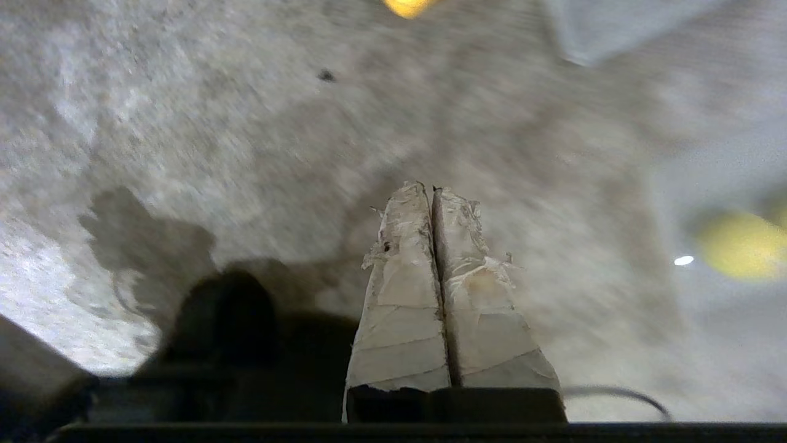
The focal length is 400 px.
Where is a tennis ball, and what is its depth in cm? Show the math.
Pixel: (741, 247)
Opposite edges: (742, 211), (742, 279)
Apparent span = 279 - 211 = 68 px
Physical span ≈ 6.8 cm
Depth = focal length * physical span / apparent span = 400 * 6.8 / 68 = 40.0 cm
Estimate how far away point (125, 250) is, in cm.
54.2
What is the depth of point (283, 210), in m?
0.47
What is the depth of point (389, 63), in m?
0.37
